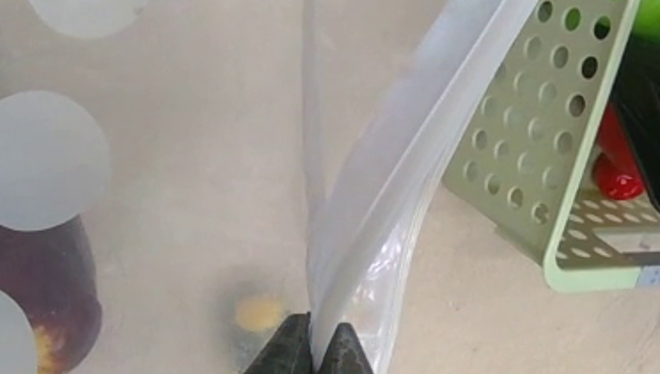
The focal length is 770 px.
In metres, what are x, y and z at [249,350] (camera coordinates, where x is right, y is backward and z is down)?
(-0.036, -0.349, 0.074)

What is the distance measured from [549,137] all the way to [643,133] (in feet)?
0.12

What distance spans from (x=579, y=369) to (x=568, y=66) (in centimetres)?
27.0

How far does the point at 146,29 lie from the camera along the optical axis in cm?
26.8

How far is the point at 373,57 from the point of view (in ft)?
1.02

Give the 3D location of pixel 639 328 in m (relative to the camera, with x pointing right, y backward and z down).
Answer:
(0.211, -0.510, 0.097)

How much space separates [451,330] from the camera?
0.41m

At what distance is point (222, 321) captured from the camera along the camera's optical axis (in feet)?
1.10

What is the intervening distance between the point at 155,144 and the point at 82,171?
0.03m

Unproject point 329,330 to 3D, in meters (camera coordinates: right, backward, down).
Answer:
(0.000, -0.131, 0.025)

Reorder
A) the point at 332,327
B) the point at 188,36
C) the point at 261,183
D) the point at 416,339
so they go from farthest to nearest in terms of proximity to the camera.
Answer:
the point at 416,339, the point at 261,183, the point at 188,36, the point at 332,327

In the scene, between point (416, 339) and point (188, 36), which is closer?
point (188, 36)

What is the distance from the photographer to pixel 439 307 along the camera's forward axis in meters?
0.40

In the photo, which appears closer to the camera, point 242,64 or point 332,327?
point 332,327

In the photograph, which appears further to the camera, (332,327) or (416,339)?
(416,339)

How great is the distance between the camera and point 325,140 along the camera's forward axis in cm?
31.8

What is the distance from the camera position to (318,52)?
303mm

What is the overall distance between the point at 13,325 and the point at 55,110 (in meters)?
0.08

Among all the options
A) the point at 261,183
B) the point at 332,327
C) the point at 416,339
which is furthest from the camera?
the point at 416,339

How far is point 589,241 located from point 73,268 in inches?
8.64

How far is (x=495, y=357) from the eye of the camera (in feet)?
1.45

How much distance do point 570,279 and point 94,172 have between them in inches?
7.44

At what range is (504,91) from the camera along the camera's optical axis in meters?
0.32
